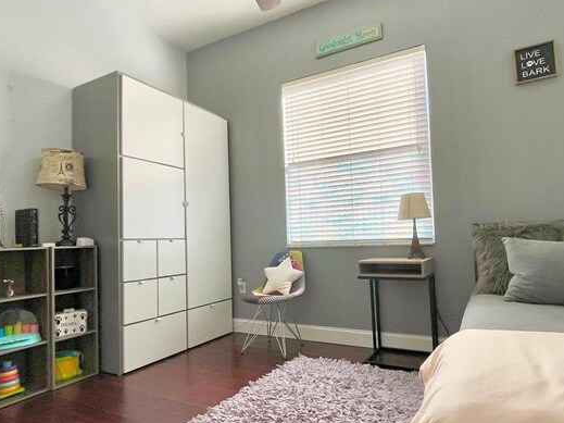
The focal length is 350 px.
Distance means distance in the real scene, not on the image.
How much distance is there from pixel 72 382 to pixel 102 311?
49 cm

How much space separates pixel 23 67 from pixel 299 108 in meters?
2.21

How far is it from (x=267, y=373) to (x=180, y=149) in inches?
80.5

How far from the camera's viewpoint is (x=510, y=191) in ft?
8.16

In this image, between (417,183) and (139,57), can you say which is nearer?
(417,183)

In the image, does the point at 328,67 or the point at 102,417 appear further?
the point at 328,67

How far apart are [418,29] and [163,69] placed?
266 cm

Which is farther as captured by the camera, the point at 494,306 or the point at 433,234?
the point at 433,234

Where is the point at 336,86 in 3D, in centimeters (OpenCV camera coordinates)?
(51, -116, 325)

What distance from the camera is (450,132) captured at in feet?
8.89

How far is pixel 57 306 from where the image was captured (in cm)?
275

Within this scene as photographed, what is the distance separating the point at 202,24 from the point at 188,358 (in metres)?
3.23

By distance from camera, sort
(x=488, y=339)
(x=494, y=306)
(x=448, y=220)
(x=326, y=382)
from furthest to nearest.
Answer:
(x=448, y=220)
(x=326, y=382)
(x=494, y=306)
(x=488, y=339)

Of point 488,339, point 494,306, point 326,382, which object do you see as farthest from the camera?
point 326,382

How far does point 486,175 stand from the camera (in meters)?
2.57

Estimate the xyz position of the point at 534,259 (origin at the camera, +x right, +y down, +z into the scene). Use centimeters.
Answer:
(138, 26, 184)

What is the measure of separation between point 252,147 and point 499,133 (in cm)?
224

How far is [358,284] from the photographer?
304 centimetres

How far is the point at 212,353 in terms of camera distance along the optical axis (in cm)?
299

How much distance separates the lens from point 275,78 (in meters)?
3.57

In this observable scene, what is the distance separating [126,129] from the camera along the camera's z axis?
9.12ft

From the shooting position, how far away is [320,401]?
75.9 inches

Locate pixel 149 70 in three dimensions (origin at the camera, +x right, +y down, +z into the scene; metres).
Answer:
(-1.38, -1.48, 3.80)
